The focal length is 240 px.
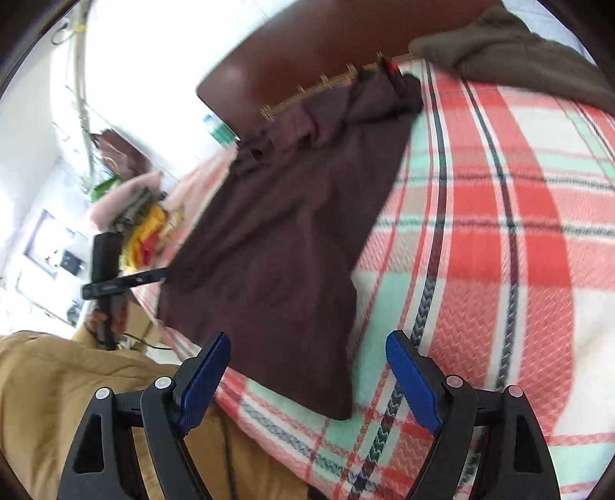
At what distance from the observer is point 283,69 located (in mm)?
459

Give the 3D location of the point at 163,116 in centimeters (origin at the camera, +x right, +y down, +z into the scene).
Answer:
(-60.0, -62.2, 70.7)

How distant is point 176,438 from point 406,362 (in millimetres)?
87

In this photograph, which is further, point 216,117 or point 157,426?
point 216,117

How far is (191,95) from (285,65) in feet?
1.266

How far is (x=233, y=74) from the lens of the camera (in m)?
0.493

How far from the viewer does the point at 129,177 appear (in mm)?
1043

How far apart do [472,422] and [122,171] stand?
161.6 cm

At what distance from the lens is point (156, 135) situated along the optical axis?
827 mm

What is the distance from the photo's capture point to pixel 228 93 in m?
0.562

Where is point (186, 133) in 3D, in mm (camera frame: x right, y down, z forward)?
(-507, -556, 787)

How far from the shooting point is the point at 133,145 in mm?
908

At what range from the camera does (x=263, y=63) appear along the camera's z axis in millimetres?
445

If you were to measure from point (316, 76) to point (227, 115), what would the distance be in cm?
34.4

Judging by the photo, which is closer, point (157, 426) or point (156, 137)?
point (157, 426)

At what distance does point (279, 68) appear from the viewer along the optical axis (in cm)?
45.7

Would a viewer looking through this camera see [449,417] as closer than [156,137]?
Yes
